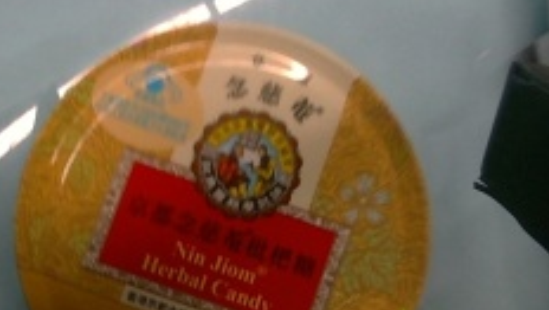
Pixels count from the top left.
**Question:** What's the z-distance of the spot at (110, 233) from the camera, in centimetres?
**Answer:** Somewhere near 8.4 cm.

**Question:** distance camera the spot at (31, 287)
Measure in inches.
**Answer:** I'd estimate 3.3 in.

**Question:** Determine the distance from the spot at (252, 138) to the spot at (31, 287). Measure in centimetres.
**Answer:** The distance is about 4.5 cm.

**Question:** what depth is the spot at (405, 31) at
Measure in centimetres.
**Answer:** That's 11.7 cm.

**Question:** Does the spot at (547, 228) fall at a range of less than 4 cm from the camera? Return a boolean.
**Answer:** False

